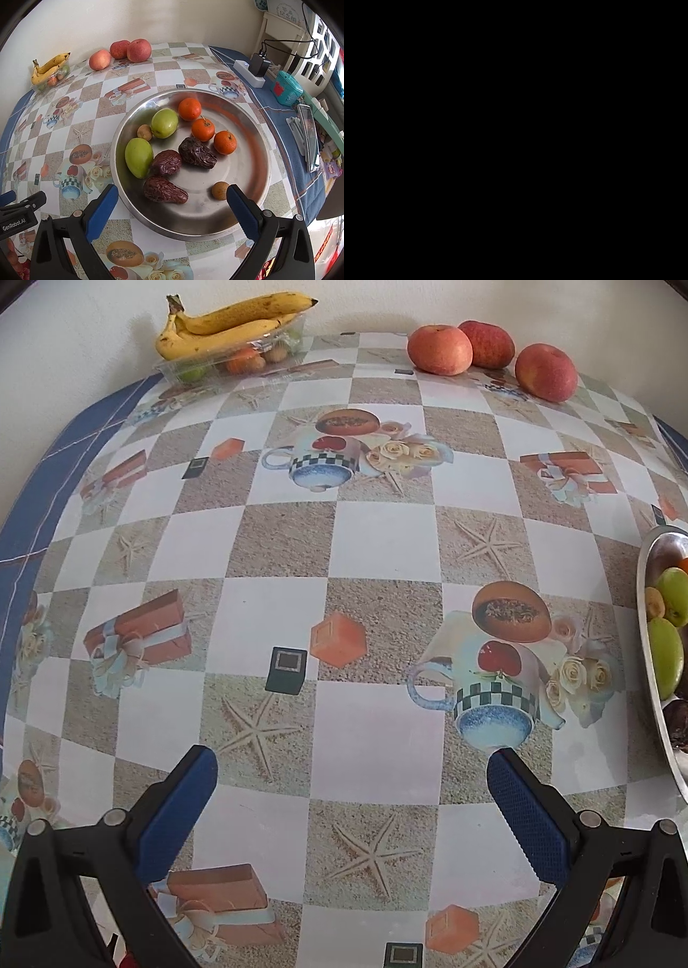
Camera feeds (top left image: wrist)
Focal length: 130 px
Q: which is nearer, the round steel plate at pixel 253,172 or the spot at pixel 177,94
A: The round steel plate at pixel 253,172.
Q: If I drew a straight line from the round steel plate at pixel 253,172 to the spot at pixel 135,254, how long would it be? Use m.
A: 0.204 m.
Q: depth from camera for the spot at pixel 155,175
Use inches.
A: 6.0 in.
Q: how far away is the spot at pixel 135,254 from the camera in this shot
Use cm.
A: 12.4 cm.
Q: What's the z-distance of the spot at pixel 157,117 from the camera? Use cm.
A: 18.6 cm.
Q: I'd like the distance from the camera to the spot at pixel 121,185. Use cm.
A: 14.1 cm.
